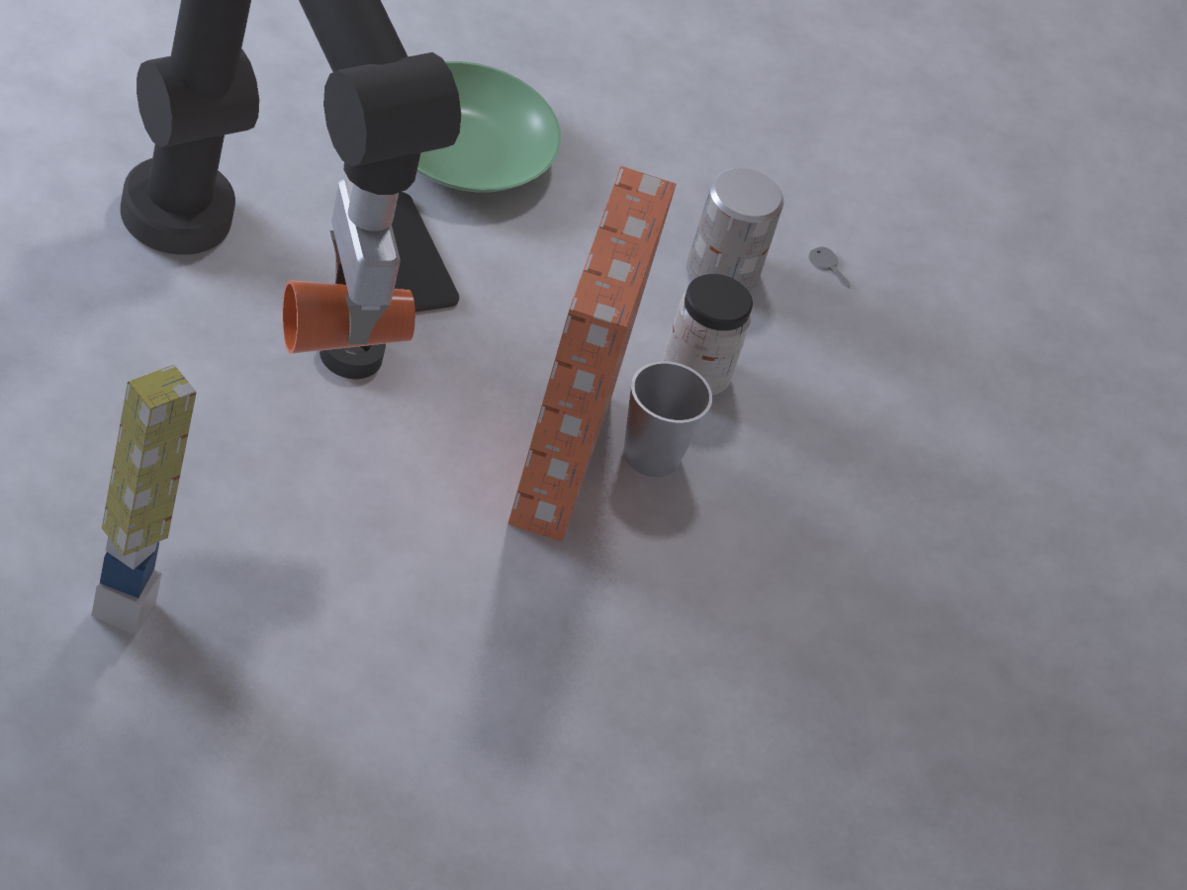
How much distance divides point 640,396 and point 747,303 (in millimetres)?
140

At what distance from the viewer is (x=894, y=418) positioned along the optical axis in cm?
404.9

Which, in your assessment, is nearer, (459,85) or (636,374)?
(636,374)

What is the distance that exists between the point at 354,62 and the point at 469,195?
24.41 inches

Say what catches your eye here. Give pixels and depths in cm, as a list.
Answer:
- cup [664, 416]: 394.9 cm

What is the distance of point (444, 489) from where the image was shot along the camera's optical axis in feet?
12.686

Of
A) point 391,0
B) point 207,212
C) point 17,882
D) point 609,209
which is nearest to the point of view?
point 17,882

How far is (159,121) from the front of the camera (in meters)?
3.893

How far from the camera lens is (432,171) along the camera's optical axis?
13.587ft

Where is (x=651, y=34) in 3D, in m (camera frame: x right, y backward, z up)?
(0.061, -4.356, 0.430)

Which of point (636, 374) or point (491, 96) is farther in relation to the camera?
point (491, 96)

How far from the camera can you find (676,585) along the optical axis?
3845 millimetres

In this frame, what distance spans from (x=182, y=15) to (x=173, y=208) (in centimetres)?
23.2

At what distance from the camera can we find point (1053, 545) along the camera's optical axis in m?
3.978

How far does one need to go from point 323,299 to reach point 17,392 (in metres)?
0.345

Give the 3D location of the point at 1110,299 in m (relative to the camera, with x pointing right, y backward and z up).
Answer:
(0.524, -4.226, 0.148)

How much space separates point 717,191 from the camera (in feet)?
13.293

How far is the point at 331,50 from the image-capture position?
11.636 ft
